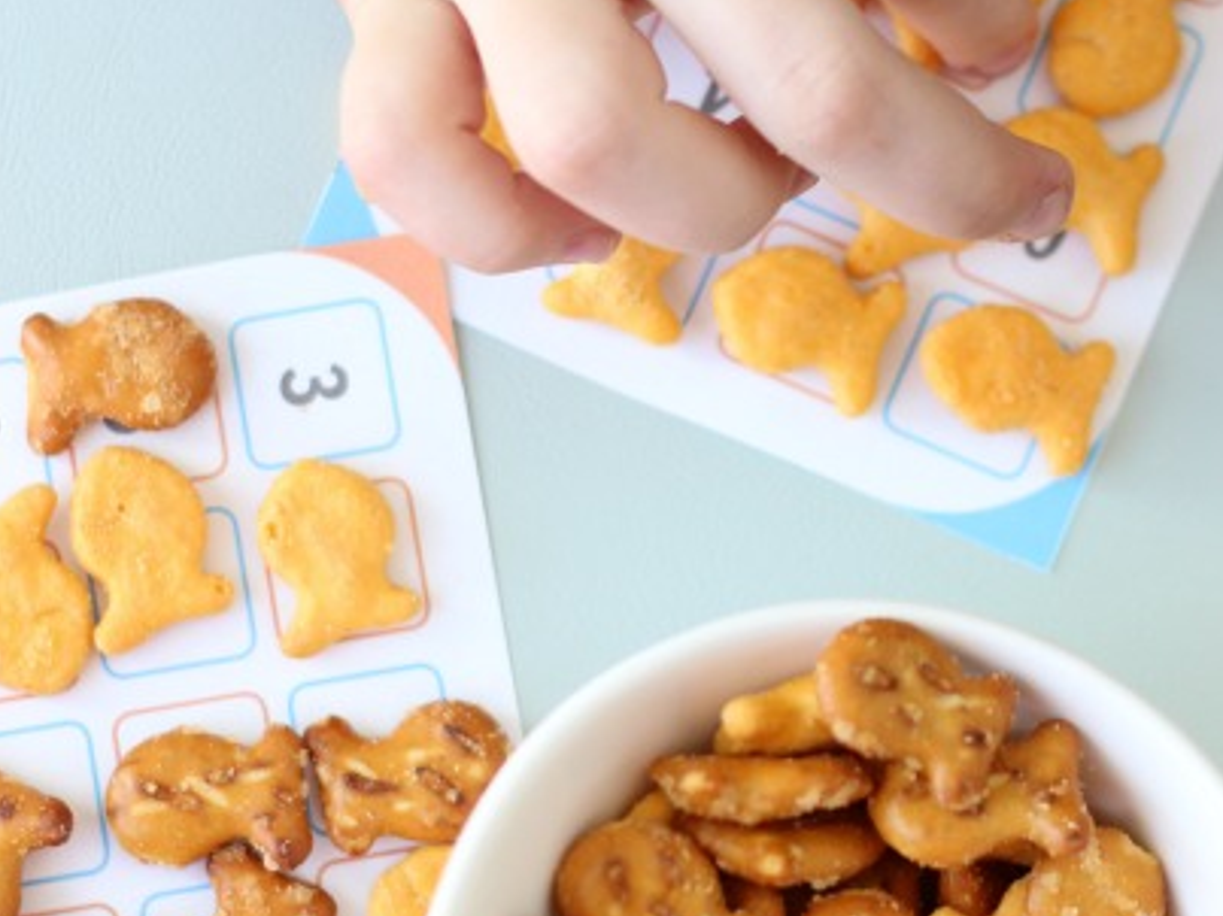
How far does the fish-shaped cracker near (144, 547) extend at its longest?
0.8 inches
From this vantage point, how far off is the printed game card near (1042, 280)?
15.9 inches
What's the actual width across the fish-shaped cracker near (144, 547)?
0.6 inches
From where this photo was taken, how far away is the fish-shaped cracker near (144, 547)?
15.4 inches
